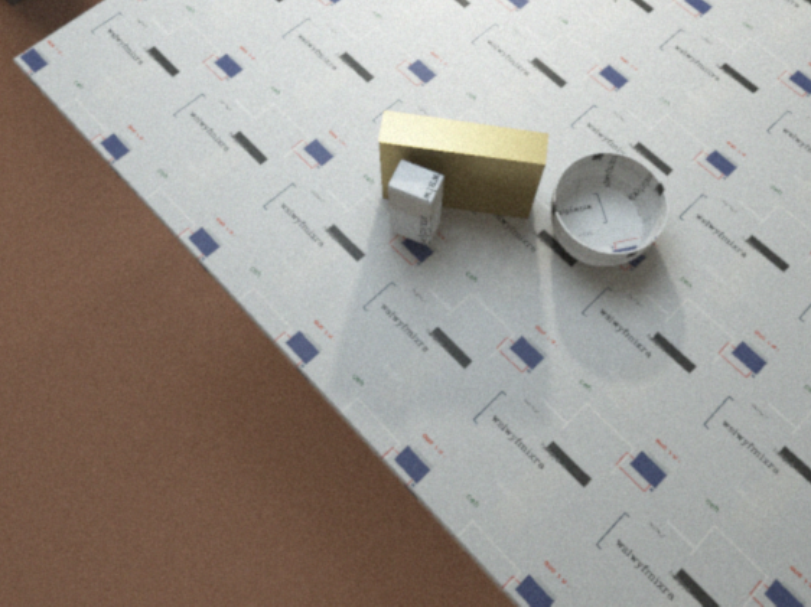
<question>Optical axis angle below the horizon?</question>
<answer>Around 70°.</answer>
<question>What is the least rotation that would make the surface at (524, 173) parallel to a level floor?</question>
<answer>Around 90°.</answer>
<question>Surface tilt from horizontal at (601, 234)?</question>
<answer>Around 0°.</answer>
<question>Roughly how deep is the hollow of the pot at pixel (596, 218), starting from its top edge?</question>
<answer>Around 5.2 cm.</answer>
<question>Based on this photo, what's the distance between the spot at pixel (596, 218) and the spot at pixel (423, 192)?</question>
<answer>Around 20.2 cm.</answer>
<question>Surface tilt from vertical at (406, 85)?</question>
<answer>Around 90°.</answer>
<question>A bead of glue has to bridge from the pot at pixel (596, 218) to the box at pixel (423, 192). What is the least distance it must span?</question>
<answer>Around 10.7 cm.</answer>
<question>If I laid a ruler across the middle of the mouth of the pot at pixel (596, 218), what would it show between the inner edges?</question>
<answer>Around 10.7 cm.</answer>
